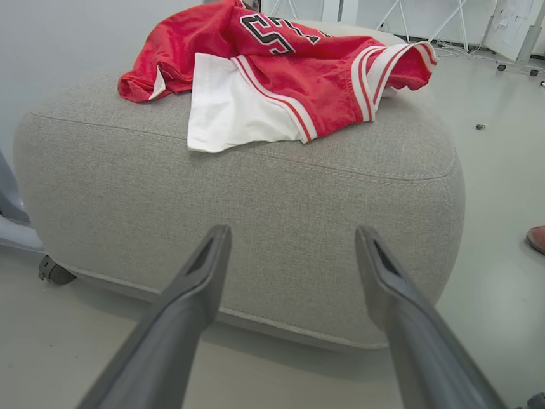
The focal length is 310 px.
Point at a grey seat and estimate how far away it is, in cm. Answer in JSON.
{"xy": [258, 190], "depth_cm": 30.2}
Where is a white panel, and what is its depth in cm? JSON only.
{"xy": [226, 110], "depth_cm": 32.5}
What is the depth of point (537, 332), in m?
0.550
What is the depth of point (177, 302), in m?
0.073
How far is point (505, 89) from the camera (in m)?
2.085
